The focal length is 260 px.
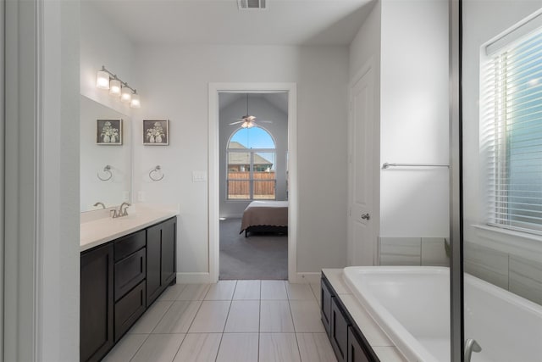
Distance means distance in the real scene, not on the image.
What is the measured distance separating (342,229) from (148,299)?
2050 millimetres

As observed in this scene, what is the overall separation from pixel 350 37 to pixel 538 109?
266 centimetres

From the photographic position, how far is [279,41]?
9.23ft

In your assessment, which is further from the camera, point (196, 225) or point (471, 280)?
point (196, 225)

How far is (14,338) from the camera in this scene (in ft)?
1.88

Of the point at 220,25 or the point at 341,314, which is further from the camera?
the point at 220,25

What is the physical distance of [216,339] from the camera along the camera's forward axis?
1896mm

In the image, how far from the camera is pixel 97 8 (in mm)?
2307

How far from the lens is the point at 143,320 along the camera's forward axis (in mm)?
2162

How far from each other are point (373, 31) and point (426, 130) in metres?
0.97

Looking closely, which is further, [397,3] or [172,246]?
[172,246]

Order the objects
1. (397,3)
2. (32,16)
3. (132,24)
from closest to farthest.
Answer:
(32,16) → (397,3) → (132,24)

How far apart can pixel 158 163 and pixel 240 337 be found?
1991mm

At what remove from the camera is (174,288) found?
2.79 meters

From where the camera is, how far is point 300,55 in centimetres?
291

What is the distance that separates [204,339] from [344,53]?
3.07 m

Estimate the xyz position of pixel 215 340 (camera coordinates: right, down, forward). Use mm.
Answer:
(-404, 1160, 1885)

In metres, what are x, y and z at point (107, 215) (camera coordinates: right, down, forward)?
(-1.56, 0.33, 2.48)

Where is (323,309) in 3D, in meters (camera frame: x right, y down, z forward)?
(0.41, 1.02, 2.06)

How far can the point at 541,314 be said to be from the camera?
516mm

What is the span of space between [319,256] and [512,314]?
2460mm

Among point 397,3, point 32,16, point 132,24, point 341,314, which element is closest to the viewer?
point 32,16

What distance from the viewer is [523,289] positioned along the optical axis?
555 mm
